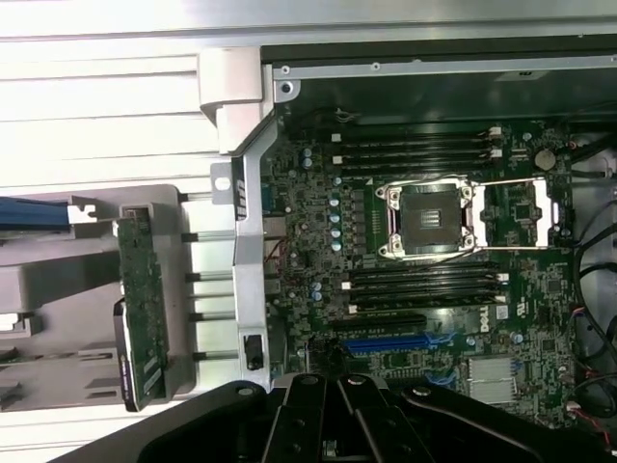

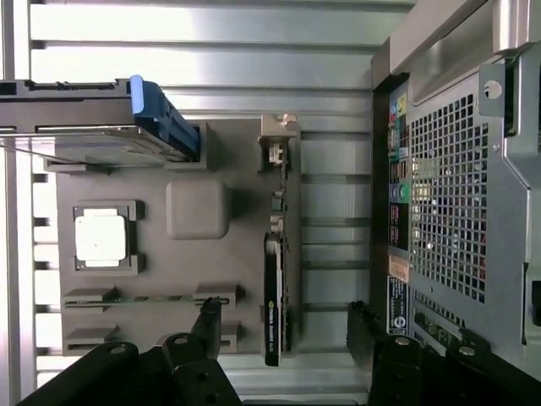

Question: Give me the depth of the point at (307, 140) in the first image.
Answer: 35.6 cm

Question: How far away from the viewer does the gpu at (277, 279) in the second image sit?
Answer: 22.6 cm

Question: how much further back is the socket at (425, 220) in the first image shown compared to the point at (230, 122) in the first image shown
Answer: 15.1 cm

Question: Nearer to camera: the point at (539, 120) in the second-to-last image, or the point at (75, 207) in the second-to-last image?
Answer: The point at (75, 207) in the second-to-last image

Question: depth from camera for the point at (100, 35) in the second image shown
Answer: 30.0 cm

